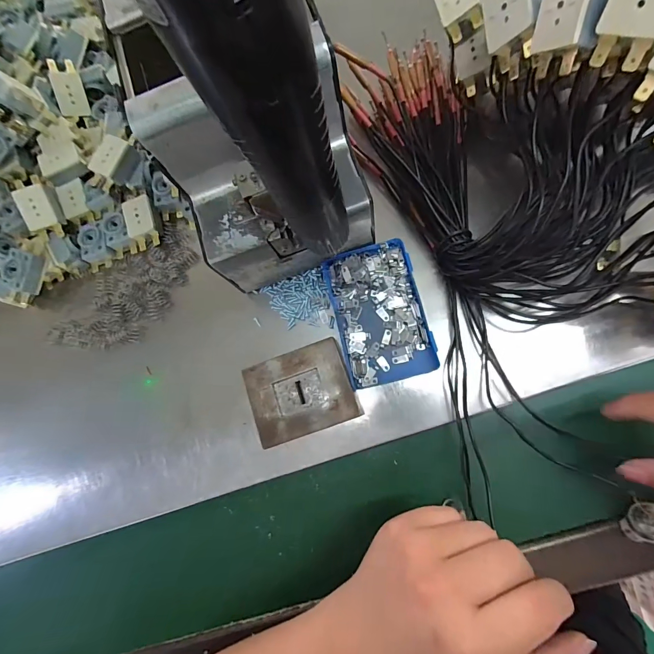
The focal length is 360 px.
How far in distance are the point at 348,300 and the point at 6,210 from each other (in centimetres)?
34.1

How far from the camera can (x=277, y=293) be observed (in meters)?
0.321

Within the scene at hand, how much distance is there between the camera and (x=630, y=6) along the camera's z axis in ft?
0.535

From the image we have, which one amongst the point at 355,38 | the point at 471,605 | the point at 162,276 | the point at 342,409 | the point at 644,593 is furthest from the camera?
the point at 644,593

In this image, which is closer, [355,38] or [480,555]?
[480,555]

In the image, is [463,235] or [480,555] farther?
[463,235]

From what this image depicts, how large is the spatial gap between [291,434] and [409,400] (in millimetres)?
97

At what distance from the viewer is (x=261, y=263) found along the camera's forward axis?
0.277 m

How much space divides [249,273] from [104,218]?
0.183 meters

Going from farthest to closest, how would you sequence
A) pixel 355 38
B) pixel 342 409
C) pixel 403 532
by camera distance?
pixel 355 38, pixel 342 409, pixel 403 532

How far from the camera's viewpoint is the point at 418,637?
0.558 feet

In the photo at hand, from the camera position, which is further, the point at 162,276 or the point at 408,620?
the point at 162,276

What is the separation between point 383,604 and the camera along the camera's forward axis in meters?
0.195

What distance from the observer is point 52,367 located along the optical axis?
1.661 feet

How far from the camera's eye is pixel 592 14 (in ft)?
0.569

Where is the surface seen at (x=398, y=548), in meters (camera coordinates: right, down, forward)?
(0.040, 0.124, 0.202)

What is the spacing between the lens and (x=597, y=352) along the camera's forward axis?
0.319 m

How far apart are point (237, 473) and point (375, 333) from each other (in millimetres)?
165

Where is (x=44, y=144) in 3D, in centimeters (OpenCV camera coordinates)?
(-27.9, -18.0, 35.6)

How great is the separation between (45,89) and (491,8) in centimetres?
42.2

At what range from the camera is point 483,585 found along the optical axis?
0.574 feet

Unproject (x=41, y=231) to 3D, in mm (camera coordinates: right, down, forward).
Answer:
(-271, -90, 342)

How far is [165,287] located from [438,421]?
0.272 m
